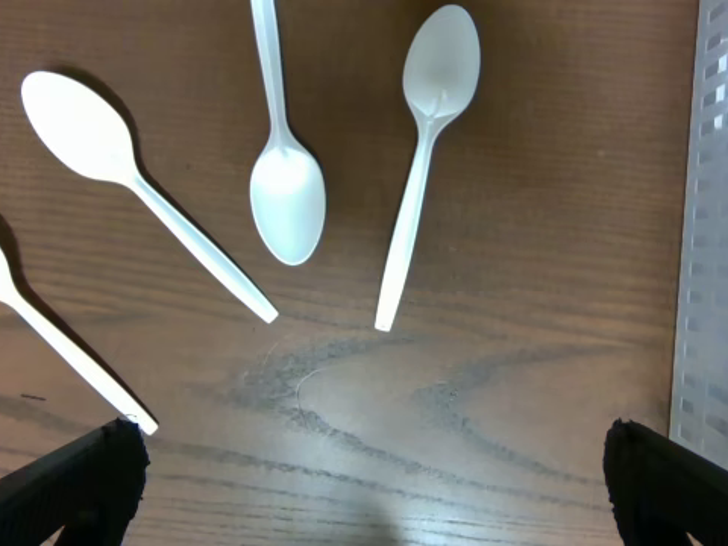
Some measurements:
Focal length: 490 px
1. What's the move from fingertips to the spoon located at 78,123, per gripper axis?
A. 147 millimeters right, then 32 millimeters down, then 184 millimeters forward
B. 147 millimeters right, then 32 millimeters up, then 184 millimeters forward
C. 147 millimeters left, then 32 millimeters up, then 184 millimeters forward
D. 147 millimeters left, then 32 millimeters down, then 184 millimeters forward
C. 147 millimeters left, then 32 millimeters up, then 184 millimeters forward
